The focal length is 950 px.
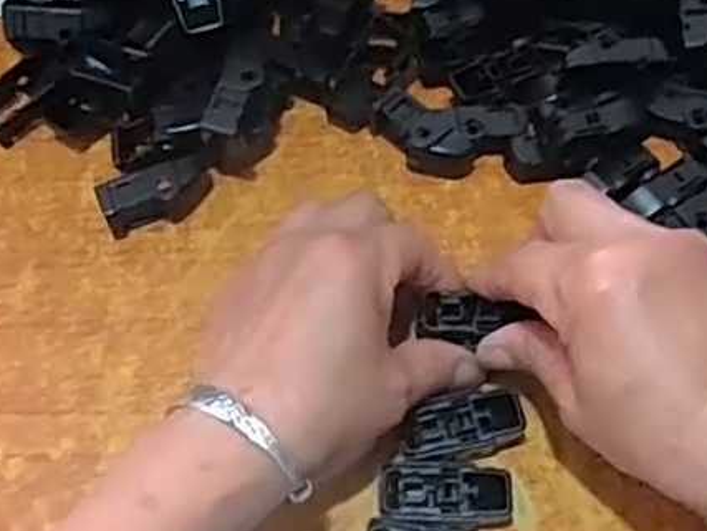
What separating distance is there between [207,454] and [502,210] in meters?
0.19

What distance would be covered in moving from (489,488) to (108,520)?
145 millimetres

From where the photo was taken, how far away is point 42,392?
39.1 centimetres

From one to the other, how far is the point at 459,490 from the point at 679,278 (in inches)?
4.60

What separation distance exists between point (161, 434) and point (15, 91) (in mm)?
218

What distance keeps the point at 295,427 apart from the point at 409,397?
5.5 cm

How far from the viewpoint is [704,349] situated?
296 millimetres

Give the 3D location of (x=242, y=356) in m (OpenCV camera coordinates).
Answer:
(-0.038, 0.031, 0.325)

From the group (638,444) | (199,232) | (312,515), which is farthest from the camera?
(199,232)

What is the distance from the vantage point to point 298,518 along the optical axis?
369 millimetres

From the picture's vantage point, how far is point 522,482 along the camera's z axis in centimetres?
37.9

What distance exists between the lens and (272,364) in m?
0.32

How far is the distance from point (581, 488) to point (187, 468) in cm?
16.4

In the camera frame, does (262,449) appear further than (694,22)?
No

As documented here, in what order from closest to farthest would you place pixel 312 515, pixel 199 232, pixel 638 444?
1. pixel 638 444
2. pixel 312 515
3. pixel 199 232

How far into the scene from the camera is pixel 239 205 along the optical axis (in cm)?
43.2

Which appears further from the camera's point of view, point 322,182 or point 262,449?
point 322,182

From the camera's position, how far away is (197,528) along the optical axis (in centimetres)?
29.3

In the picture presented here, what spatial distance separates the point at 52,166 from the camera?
0.44 meters

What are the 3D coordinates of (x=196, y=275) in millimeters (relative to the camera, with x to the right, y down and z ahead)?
(-69, 4, 416)

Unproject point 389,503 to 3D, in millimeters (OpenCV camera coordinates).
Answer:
(14, 90, 359)

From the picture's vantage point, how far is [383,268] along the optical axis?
343 millimetres

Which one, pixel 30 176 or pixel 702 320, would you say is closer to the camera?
pixel 702 320
